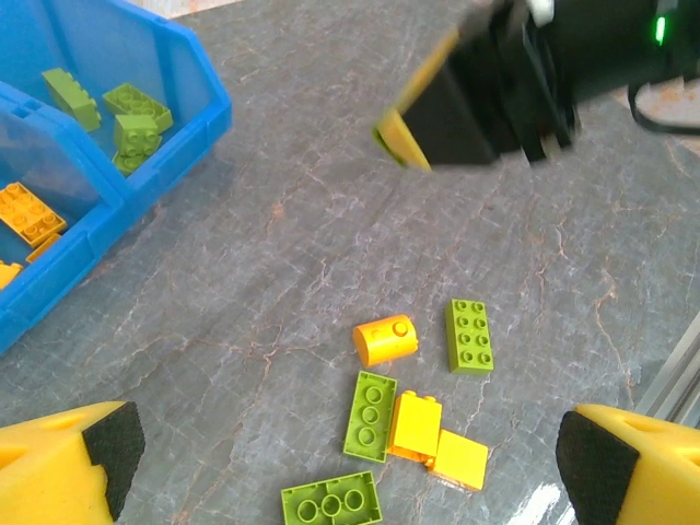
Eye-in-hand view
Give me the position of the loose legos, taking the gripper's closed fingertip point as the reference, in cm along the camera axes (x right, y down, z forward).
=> (2.0, 8.3, 24.1)
